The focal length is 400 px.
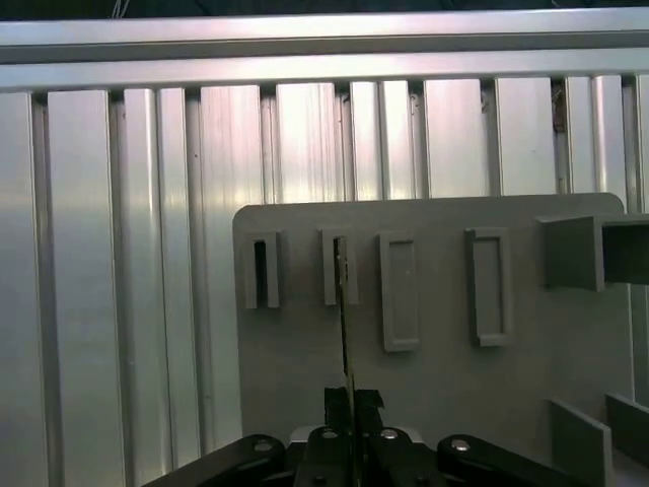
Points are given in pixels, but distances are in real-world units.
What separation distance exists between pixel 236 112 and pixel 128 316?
4.80 inches

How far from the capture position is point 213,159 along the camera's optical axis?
0.212m

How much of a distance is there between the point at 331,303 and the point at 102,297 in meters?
0.120

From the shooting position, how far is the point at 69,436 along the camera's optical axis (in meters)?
0.207

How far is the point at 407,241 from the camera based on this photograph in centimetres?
19.9

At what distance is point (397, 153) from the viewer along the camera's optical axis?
215 mm

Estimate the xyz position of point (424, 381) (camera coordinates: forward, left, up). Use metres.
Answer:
(0.207, -0.052, -0.068)

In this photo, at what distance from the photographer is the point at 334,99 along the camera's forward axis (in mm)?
216

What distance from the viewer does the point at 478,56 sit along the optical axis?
0.217 m

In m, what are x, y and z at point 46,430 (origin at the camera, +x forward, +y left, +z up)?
(0.207, 0.144, -0.095)

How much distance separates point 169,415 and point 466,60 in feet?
0.814

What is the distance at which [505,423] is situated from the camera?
0.208m

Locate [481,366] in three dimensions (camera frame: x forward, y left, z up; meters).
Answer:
(0.208, -0.082, -0.061)

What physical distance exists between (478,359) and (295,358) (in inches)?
3.72

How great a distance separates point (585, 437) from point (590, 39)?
0.682 feet

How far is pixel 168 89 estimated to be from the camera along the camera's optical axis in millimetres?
211

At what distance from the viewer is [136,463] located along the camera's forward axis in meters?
0.209

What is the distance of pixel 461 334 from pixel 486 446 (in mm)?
106
